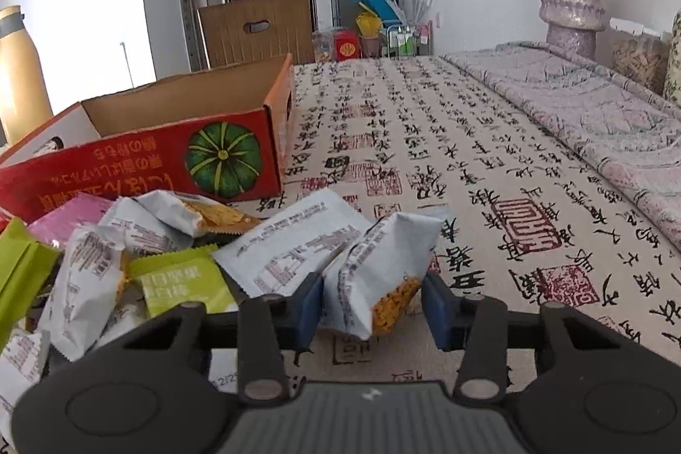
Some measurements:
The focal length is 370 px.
Taking depth into account, the lime green packet located at column 184, row 283 and the folded grey blanket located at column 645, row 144 are 43 cm apart.
The small white snack packet located at column 377, row 273 lies at a distance from the open red cardboard box located at column 124, row 168 of about 22 cm.
The distance between the camera and the lime green packet located at column 184, row 283 comes out to 16 cm.
